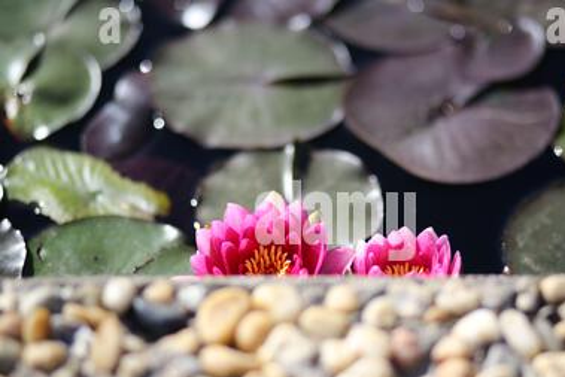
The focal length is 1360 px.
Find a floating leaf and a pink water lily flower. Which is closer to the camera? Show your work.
Floating leaf: at (449, 118), depth: about 107.8 cm
Pink water lily flower: at (267, 243), depth: about 79.7 cm
Comparison: 79.7 < 107.8
Closer: pink water lily flower
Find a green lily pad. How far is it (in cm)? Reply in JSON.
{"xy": [251, 85], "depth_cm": 111.3}
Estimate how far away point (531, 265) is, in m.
0.955
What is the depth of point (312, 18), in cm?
117.8
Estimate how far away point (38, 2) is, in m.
1.182
